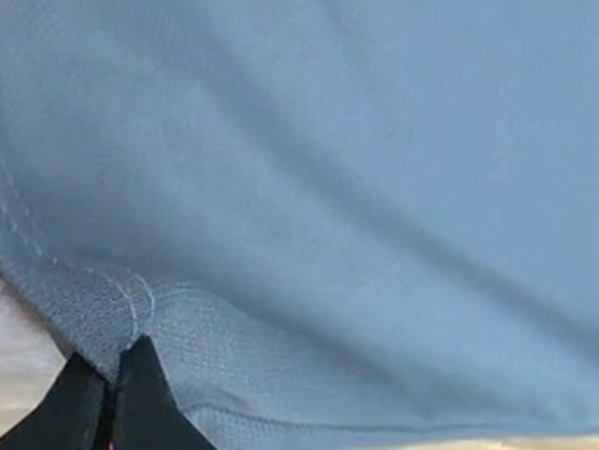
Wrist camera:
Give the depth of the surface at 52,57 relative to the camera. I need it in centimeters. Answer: 17.2
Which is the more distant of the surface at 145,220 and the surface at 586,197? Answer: surface at 586,197
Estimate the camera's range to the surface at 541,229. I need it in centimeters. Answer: 25.2
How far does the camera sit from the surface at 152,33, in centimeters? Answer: 18.1
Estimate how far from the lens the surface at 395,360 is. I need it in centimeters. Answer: 23.6
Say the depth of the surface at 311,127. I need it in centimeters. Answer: 20.6
